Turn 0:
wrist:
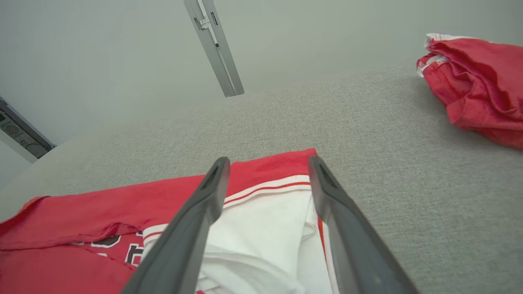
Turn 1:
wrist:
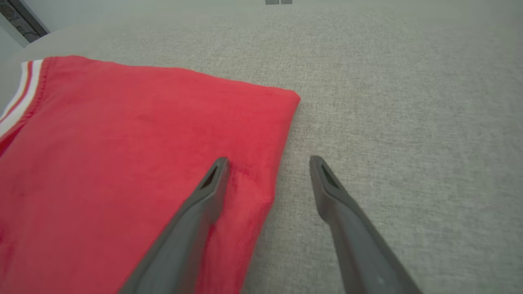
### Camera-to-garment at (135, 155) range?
0.109 metres

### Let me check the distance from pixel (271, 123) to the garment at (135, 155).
0.077 metres

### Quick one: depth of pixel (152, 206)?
0.094 metres

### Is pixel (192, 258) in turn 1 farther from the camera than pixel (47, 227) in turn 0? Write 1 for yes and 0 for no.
0

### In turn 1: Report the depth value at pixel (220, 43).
0.224 metres

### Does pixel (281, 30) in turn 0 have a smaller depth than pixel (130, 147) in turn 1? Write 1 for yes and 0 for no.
0

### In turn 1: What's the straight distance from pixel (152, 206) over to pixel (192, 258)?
0.043 metres

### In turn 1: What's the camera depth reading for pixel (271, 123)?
0.118 metres

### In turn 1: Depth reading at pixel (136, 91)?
0.136 metres

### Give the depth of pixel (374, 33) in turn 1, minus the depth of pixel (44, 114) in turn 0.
-0.682 metres

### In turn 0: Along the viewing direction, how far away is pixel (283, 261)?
0.135 metres

